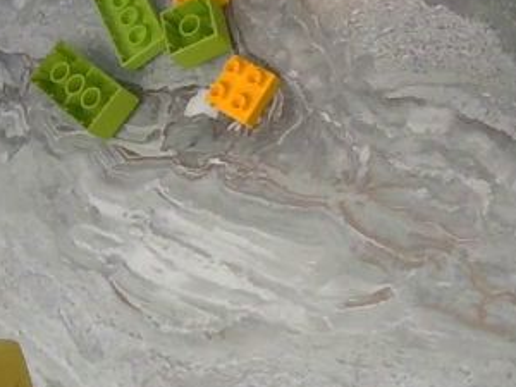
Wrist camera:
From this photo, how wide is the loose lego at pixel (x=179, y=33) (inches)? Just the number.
1.4
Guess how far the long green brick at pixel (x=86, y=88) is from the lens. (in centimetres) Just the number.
38.9
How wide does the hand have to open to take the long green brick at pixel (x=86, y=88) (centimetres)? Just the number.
3.2
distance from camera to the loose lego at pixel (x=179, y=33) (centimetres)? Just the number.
39.1
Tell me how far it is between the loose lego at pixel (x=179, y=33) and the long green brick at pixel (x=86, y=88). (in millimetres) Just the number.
63
